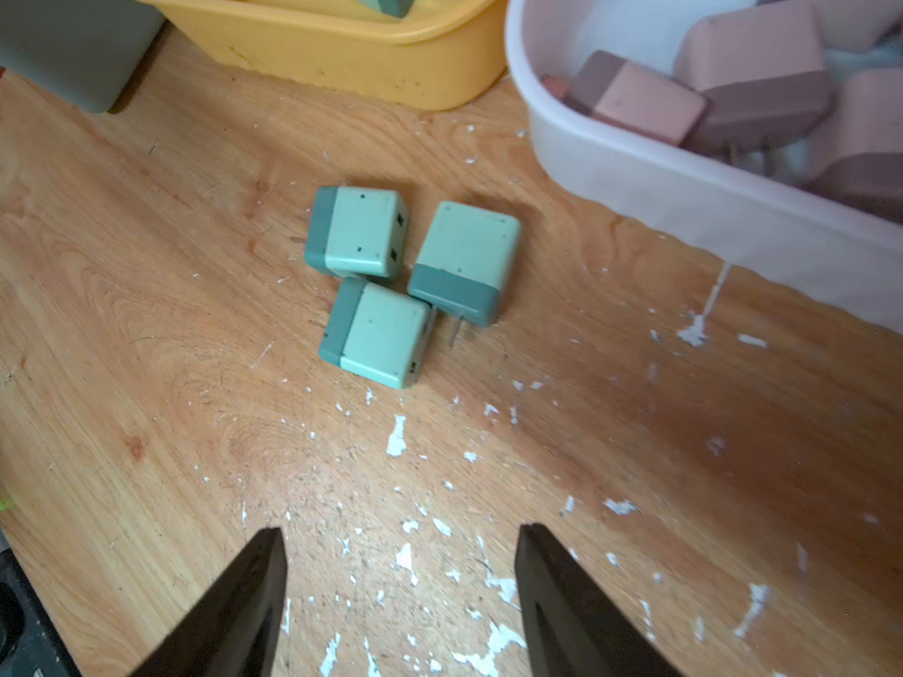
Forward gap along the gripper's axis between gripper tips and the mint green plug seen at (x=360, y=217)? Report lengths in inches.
5.1 in
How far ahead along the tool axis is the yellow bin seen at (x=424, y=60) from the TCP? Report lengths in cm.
13.7 cm
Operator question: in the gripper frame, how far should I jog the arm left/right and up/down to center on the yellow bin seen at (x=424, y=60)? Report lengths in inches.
0.4 in to the right, 4.4 in up
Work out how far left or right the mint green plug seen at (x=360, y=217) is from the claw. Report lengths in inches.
0.8 in to the left
